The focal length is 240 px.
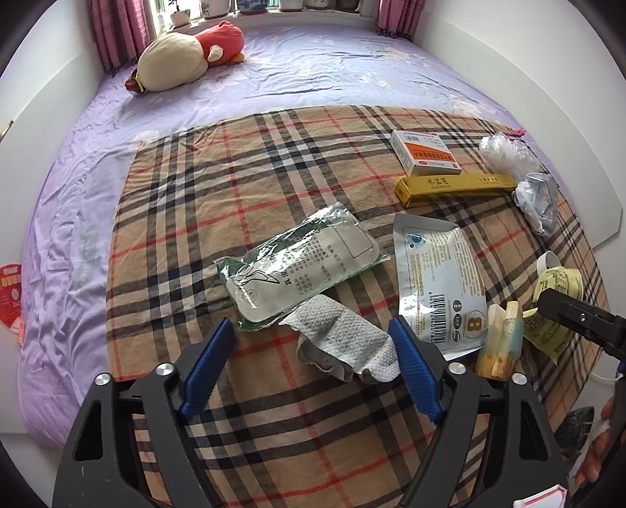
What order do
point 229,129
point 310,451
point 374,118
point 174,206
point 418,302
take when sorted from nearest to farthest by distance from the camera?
point 310,451
point 418,302
point 174,206
point 229,129
point 374,118

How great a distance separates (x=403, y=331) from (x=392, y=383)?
40 millimetres

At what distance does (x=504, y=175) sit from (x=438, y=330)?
191 mm

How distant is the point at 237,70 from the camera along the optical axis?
72.9cm

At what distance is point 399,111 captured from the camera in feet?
0.739

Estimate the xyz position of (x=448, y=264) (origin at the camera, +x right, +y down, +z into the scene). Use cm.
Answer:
(8.0, 0.4, 12.5)

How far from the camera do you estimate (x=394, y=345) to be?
100mm

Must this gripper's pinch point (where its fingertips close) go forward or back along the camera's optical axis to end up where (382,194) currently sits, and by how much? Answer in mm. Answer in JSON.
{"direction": "forward", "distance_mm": 34}

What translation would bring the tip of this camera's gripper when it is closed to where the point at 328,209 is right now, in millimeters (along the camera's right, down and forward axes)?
(11, -65, 16)

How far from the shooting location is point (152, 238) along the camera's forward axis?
13.9 centimetres

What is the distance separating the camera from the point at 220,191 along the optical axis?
158 millimetres

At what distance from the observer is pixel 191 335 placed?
11.5cm

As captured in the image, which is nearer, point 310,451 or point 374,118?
point 310,451

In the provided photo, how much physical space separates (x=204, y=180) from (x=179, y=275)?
7.6cm

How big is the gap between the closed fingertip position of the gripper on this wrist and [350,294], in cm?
2.6

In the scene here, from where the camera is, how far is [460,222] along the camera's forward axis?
16.0 centimetres

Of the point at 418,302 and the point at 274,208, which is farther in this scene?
the point at 274,208

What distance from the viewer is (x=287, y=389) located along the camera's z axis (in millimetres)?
107

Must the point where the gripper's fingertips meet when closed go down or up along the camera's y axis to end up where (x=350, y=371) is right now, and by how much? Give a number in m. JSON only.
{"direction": "down", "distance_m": 0.019}

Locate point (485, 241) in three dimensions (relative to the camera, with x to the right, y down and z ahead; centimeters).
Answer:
(13.8, -1.3, 15.5)

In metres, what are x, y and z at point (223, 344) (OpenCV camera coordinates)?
(-0.039, 0.039, 0.097)

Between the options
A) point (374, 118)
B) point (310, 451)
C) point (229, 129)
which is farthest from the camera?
point (374, 118)

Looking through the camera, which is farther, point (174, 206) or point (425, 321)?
point (174, 206)

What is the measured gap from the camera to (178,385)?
65 mm

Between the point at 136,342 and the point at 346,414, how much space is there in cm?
12.6

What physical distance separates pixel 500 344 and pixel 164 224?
22.8 centimetres
